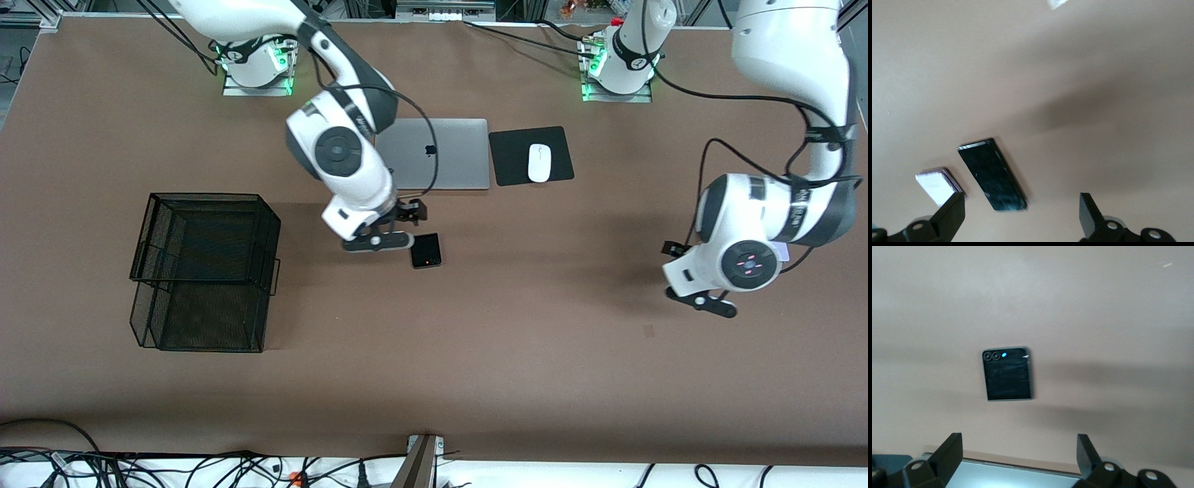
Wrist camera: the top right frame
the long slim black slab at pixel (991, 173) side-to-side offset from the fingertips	2.5 inches left
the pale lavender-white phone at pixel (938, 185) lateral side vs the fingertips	left
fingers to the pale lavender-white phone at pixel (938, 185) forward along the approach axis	8.3 inches
